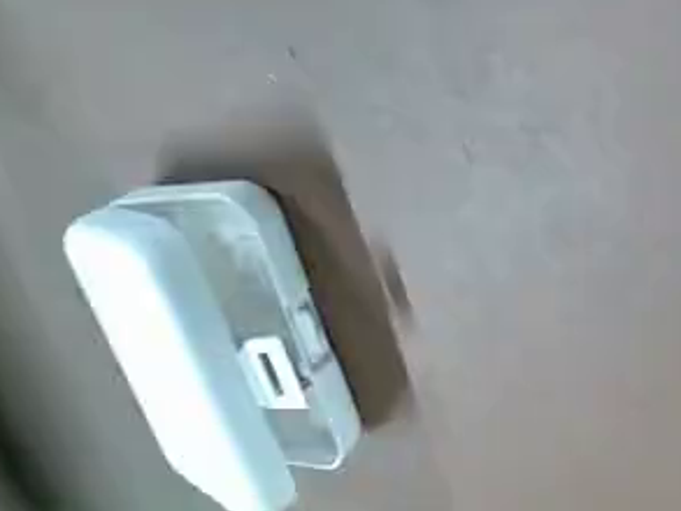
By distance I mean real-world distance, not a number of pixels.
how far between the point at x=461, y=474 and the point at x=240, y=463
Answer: around 0.077 meters
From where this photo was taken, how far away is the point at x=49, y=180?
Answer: around 0.375 meters
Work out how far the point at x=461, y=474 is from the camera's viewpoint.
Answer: around 0.316 meters
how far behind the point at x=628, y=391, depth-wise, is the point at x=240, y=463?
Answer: around 0.048 meters
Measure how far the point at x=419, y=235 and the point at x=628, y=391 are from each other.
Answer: around 0.078 meters
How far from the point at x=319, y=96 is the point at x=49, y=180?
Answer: around 0.150 meters
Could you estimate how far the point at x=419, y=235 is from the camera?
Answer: around 0.274 meters
